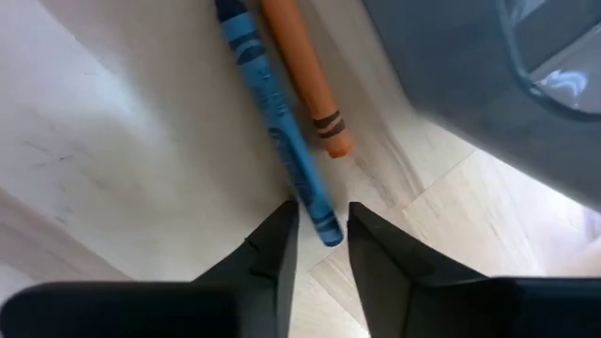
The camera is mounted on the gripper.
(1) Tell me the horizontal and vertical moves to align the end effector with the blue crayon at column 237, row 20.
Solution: Left by 2.6 cm / up by 6.4 cm.
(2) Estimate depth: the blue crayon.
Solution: 7.9 cm.
